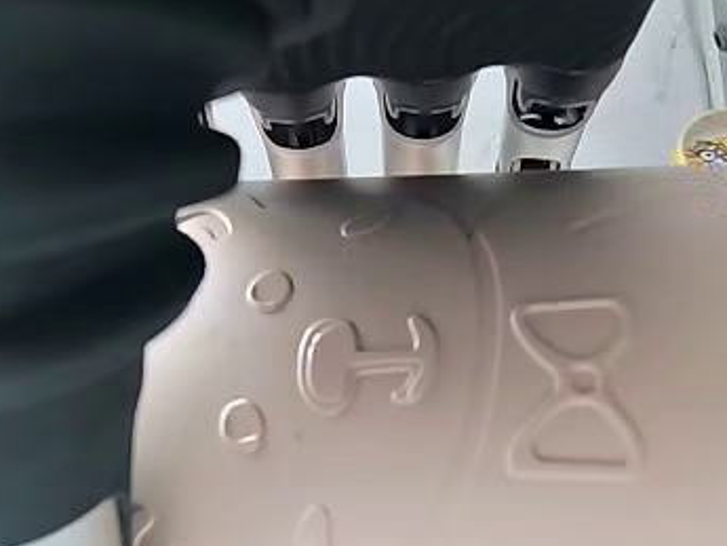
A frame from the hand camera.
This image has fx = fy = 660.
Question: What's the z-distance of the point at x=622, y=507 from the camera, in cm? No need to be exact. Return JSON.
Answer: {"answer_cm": 7}

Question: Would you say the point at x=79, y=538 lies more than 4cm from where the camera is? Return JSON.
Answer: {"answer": true}

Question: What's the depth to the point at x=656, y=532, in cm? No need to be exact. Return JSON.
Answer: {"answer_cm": 7}

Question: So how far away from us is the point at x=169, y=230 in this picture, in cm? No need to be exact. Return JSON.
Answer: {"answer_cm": 6}

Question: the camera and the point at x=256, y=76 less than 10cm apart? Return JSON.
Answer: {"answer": true}

